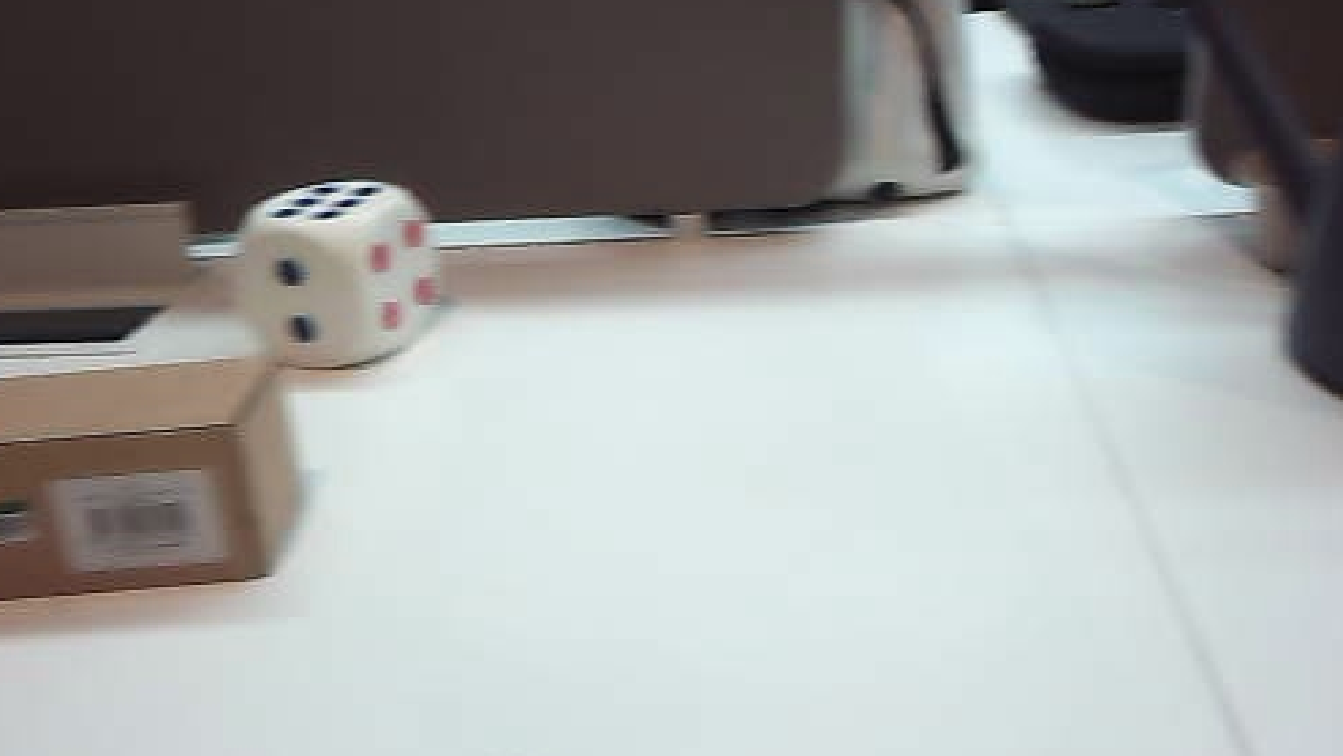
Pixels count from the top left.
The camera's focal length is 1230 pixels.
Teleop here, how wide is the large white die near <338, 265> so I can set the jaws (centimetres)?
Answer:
10.7 cm
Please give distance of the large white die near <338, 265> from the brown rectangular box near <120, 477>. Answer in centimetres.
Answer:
19.0 cm
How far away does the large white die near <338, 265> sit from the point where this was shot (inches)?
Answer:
24.8 in
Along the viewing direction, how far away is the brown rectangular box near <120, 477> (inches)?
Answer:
18.3 in
